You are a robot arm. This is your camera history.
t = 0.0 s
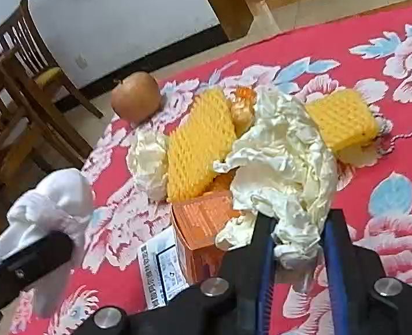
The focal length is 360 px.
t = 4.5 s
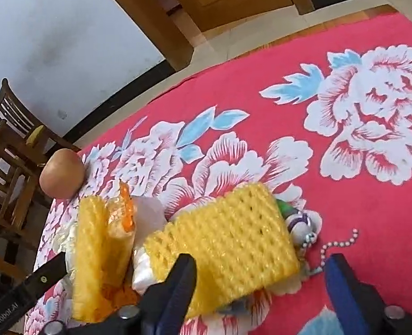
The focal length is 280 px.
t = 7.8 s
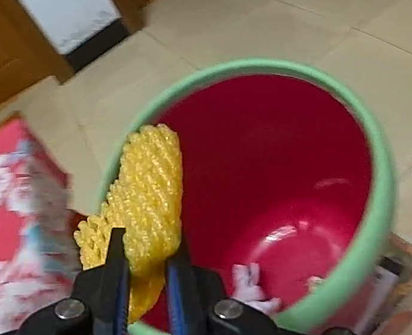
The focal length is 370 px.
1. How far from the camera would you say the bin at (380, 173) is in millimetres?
203 mm.
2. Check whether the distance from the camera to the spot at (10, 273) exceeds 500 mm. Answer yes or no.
No.
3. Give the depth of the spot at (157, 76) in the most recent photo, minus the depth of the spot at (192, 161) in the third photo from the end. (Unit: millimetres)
1152 mm.
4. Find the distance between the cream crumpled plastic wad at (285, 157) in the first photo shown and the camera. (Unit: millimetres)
120 mm.
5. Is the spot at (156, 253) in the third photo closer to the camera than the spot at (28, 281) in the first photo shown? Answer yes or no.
Yes.
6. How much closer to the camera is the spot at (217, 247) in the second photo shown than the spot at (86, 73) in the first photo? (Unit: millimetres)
2307 mm.
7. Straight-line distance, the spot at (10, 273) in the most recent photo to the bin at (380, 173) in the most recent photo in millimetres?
275 mm.
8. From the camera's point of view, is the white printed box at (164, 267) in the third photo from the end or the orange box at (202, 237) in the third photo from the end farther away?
The white printed box.
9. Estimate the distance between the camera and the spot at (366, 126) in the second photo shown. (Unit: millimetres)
154 mm.
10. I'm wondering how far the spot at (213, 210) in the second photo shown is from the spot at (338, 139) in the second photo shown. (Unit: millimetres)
93 mm.
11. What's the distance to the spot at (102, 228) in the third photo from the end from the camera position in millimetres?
378 mm.
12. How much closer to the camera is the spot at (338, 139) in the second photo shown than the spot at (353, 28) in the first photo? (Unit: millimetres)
210 mm.
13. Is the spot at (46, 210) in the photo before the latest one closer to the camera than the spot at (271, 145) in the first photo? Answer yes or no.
No.
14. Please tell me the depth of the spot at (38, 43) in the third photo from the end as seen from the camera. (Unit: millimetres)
1889 mm.
